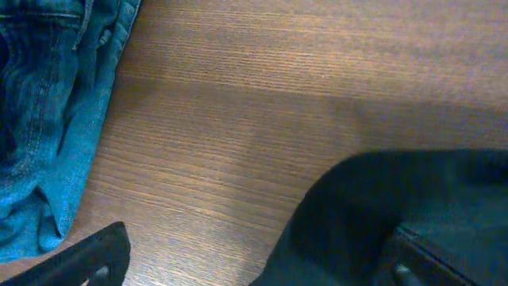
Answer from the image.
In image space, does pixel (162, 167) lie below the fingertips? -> No.
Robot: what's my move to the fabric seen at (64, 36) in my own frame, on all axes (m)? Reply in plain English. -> 0.143 metres left, 0.060 metres up and 0.137 metres forward, relative to the hand.
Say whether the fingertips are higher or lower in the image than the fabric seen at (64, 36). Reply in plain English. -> In the image, the fingertips appear lower than the fabric seen at (64, 36).
